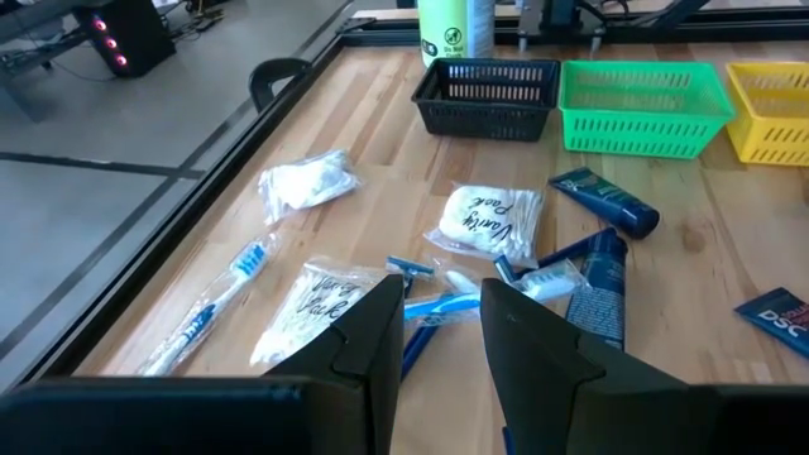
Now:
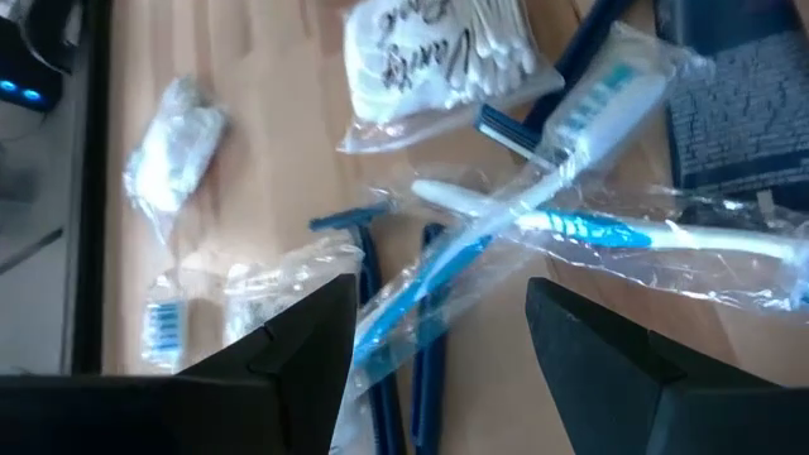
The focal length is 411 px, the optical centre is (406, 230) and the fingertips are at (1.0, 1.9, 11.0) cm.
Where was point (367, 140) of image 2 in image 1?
[439, 240]
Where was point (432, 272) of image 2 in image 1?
[445, 303]
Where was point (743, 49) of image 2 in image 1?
[603, 291]
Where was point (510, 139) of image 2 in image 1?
[505, 274]
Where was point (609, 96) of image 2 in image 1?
[553, 279]
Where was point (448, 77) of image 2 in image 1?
[492, 237]
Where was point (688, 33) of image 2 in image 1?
[589, 275]
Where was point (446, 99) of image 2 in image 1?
[485, 245]
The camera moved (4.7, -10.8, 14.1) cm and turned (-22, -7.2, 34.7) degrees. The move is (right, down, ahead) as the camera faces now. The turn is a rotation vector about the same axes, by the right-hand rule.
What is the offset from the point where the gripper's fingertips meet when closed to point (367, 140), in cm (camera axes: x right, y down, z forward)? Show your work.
Match in image 1: (439, 240)
Lens distortion: small
Without the rotation = (439, 240) rotated by (22, 7.2, -34.7) degrees = (444, 44)
Shift in y = 44 - 140 = -96 px
Pixels from centre = 44 - 230 = -186 px
Depth = (focal length * move down - pixels from centre * move ahead) / shift = (411 * (-10.8) - (-186) * 14.1) / (-96) = (-4438.8 - (-2622.6)) / (-96) = -1816.2 / (-96) = 18.9 cm
Right of the camera = (x - centre x) * depth / focal length = (367 - 406) * 18.9 / 411 = -1.8 cm
Down from the camera = (y - centre y) * depth / focal length = (140 - 230) * 18.9 / 411 = -4.1 cm
Offset = (right, down, depth) - fingertips = (-1.8, -4.1, 18.9) - (1.0, 1.9, 11.0) = (-2.8, -6.0, 7.9) cm
Between the fingers? no
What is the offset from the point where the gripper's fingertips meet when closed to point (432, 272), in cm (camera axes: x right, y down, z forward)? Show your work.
Match in image 1: (445, 303)
Lens distortion: small
Without the rotation = (445, 303) rotated by (22, 7.2, -34.7) degrees = (485, 99)
Shift in y = 99 - 272 = -173 px
Pixels from centre = 99 - 230 = -131 px
Depth = (focal length * move down - pixels from centre * move ahead) / shift = (411 * (-10.8) - (-131) * 14.1) / (-173) = (-4438.8 - (-1847.1)) / (-173) = -2591.7 / (-173) = 15.0 cm
Right of the camera = (x - centre x) * depth / focal length = (432 - 406) * 15.0 / 411 = 0.9 cm
Down from the camera = (y - centre y) * depth / focal length = (272 - 230) * 15.0 / 411 = 1.5 cm
Offset = (right, down, depth) - fingertips = (0.9, 1.5, 15.0) - (1.0, 1.9, 11.0) = (-0.1, -0.4, 4.0) cm
Between the fingers? no
